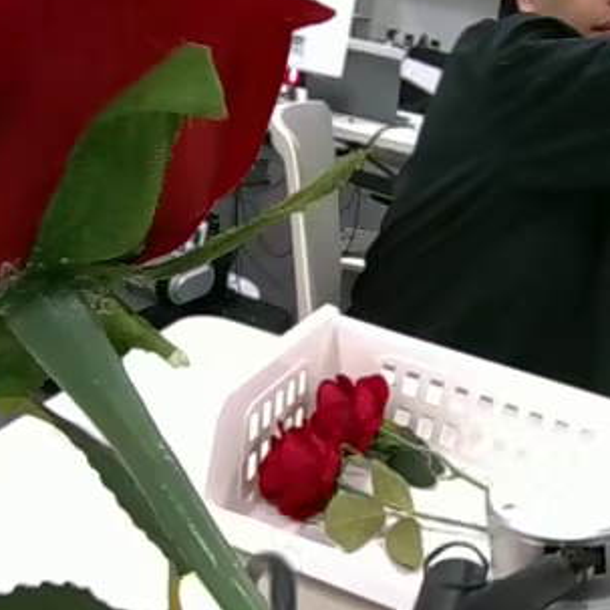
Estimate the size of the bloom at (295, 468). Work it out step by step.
Actual size ≈ 6.4 cm
Endpoints: (269, 448), (331, 497)
Size in pixels = sqrt((331 - 269)^2 + (497 - 448)^2) = 79 px
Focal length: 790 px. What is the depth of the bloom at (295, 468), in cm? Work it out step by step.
Distance from the camera = focal length * actual size / size in pixels = 790 * 6.4 / 79 = 64.0 cm
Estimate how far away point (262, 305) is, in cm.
276.3
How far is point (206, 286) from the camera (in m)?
2.357
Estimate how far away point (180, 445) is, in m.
0.732
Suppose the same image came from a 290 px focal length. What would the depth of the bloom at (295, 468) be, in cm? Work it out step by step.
Distance from the camera = focal length * actual size / size in pixels = 290 * 6.4 / 79 = 23.5 cm
